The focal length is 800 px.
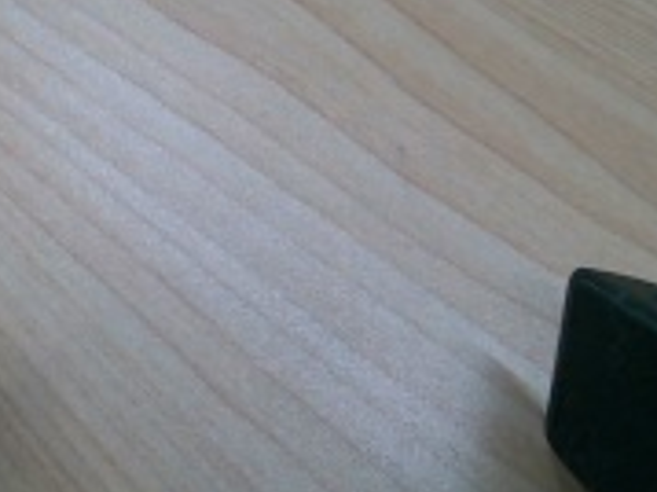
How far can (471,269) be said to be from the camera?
12.1 centimetres

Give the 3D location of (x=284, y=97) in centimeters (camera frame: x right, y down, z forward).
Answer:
(-0.8, -2.4, 13.1)

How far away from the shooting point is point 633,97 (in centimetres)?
14.3

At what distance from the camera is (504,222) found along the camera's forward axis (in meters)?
0.126

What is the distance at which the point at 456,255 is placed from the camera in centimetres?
12.1

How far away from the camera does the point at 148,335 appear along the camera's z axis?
106mm

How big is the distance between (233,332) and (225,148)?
1.22 inches

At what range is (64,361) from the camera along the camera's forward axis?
10.2 centimetres

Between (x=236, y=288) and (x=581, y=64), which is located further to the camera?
(x=581, y=64)

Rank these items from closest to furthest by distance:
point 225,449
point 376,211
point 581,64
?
point 225,449 < point 376,211 < point 581,64

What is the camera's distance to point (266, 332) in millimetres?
110

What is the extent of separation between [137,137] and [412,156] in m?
0.043

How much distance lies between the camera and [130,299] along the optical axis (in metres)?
0.108

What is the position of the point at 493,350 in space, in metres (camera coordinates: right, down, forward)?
(0.022, 0.014, 0.115)

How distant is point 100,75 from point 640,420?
0.299ft

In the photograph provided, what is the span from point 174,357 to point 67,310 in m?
0.016

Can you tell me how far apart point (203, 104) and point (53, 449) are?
0.060m

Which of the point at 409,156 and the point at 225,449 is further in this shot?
the point at 409,156

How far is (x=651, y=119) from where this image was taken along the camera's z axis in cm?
14.1

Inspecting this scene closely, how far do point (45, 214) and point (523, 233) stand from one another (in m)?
0.071

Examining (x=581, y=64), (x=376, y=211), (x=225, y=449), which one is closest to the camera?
(x=225, y=449)

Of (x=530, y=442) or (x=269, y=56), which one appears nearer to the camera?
(x=530, y=442)

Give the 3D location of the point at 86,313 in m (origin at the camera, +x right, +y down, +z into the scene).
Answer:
(-0.033, 0.009, 0.106)
